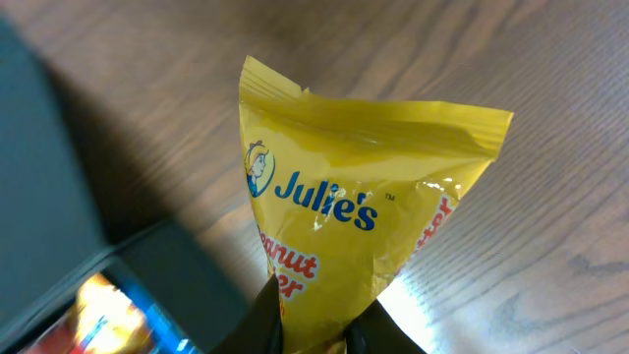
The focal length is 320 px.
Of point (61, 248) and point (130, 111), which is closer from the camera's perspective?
point (61, 248)

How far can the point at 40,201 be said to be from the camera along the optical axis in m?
0.205

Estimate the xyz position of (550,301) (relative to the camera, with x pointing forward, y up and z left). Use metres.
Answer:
(0.263, -0.105, -0.199)

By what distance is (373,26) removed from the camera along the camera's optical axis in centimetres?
23.4

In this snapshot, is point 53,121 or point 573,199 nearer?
point 53,121

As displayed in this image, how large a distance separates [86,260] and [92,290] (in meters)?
0.057

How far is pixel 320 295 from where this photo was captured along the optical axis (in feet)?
0.218

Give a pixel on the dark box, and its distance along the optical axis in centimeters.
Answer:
(59, 197), 20.0 centimeters

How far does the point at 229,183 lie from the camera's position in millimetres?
256

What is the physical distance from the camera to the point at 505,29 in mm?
231

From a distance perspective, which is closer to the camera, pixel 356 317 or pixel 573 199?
pixel 356 317

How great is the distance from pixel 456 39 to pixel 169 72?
0.714 ft

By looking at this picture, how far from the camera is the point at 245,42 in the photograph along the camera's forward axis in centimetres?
23.9

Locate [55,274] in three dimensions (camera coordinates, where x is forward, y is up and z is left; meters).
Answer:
(0.192, -0.060, 0.156)

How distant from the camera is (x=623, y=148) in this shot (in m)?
0.241

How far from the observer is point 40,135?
0.218 m

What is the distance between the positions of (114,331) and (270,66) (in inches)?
8.88

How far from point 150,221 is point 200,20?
165 millimetres
